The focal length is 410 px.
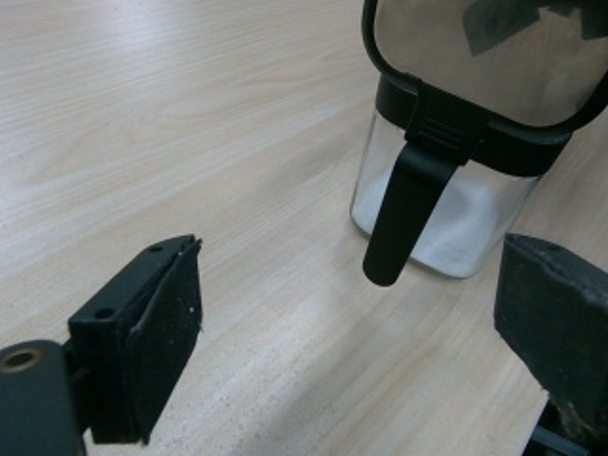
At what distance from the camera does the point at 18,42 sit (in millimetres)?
318

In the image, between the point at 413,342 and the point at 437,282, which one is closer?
the point at 413,342

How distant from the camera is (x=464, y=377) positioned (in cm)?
16.4

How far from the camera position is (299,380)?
157mm

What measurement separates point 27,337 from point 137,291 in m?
0.117

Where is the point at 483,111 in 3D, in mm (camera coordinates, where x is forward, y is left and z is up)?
(123, -55, 36)

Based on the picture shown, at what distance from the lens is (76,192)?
0.213 metres

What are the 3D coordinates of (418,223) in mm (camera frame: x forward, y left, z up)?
(145, -41, 2)

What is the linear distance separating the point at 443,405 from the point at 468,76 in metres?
0.118

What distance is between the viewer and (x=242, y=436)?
141 millimetres

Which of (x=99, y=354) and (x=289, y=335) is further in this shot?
(x=289, y=335)

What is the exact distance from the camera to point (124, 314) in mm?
66

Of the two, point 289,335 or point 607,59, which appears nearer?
point 607,59

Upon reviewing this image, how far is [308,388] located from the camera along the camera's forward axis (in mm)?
155

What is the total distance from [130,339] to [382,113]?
0.430 feet

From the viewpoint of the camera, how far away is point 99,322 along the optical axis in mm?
64

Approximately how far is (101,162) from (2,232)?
0.062m
